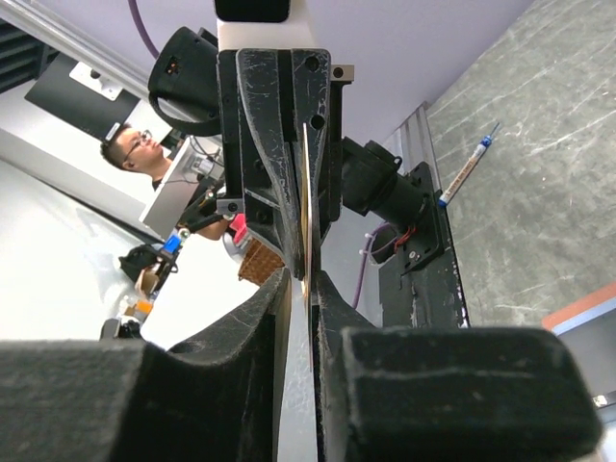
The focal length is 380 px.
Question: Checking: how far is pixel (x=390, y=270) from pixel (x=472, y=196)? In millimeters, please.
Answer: 145 mm.

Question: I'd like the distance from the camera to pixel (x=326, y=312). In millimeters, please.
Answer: 97 mm.

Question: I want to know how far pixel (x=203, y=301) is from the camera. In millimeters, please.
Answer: 2590 mm.

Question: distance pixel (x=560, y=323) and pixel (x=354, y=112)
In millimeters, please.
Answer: 581 mm.

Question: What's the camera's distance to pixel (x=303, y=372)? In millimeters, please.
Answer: 598 mm.

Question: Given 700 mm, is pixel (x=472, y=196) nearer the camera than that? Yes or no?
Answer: Yes.

